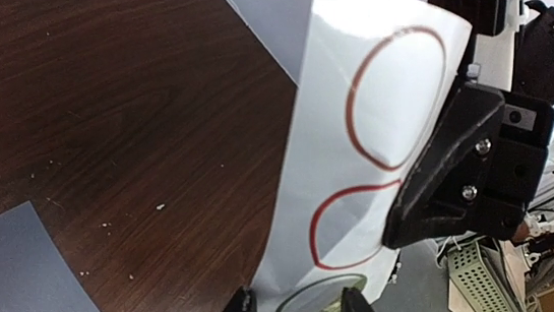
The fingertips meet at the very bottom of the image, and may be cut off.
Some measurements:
Tell me the up/down offset of the white sticker sheet at (368, 125) relative to the end effector's line of sight in the wrist image.
up by 61 mm

The green-rimmed round sticker at (317, 303) is the target. How far do I shift sideways and vertically to align?
right by 5 mm, down by 0 mm

How much lateral travel brings the tool tip in line with the white sticker sheet at (368, 125)?
right by 12 mm

